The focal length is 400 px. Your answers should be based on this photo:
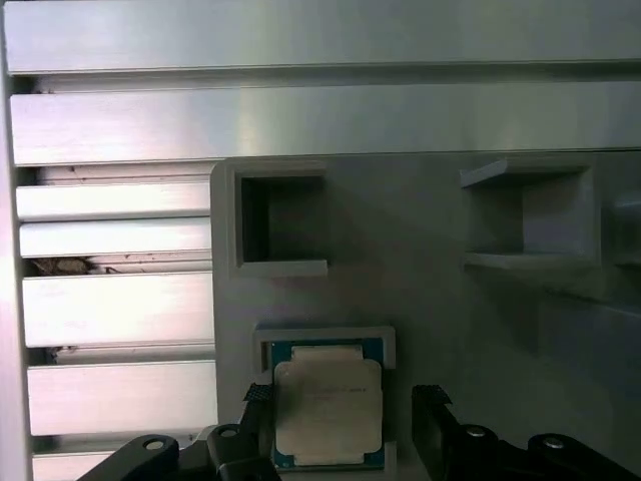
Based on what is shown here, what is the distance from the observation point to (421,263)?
0.171m

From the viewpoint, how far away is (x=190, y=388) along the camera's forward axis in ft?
0.577

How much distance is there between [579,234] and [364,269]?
0.263 feet

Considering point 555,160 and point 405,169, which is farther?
point 405,169

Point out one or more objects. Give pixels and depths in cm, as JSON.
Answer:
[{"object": "grey holder plate", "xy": [421, 291], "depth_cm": 17.1}, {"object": "slatted aluminium table", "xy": [111, 302], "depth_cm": 17.4}, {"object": "cpu", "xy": [330, 406], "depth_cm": 15.7}]

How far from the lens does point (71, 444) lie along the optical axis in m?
0.178

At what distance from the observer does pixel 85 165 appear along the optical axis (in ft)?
0.568

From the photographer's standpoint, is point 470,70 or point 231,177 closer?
point 231,177

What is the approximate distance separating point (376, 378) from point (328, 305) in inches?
1.40

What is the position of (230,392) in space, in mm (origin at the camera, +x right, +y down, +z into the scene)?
(-38, 63, 170)

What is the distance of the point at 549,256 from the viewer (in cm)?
13.6

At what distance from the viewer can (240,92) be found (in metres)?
0.172

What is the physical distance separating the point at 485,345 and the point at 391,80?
0.124 metres

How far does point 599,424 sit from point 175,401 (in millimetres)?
191

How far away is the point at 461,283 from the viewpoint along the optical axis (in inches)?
6.76

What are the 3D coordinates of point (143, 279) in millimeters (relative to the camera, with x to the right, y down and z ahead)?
(-78, 15, 174)

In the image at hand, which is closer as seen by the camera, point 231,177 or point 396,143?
point 231,177

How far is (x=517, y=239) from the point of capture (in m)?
0.171
